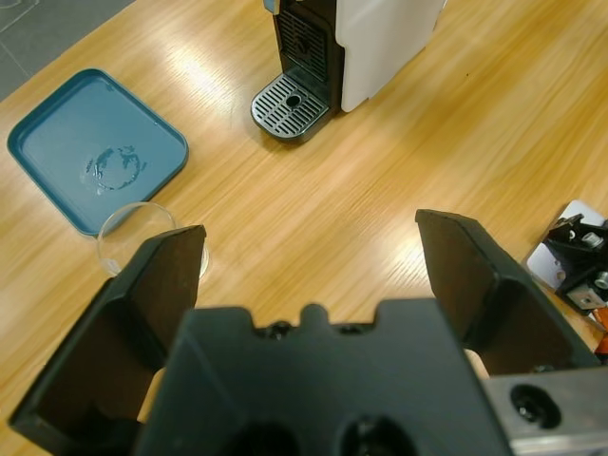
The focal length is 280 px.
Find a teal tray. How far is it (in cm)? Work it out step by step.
Location: (96, 146)
Opposite edges: (46, 194), (145, 106)
Size in pixels = sqrt((145 - 46)^2 + (194 - 106)^2) = 132 px
Real size ≈ 17.1 cm
Distance from the camera = focal length * real size / size in pixels = 280 * 17.1 / 132 = 36.3 cm
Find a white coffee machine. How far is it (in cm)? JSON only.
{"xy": [366, 43], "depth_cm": 28.8}
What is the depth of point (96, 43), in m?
0.432
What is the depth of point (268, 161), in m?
0.361
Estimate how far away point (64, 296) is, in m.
0.323
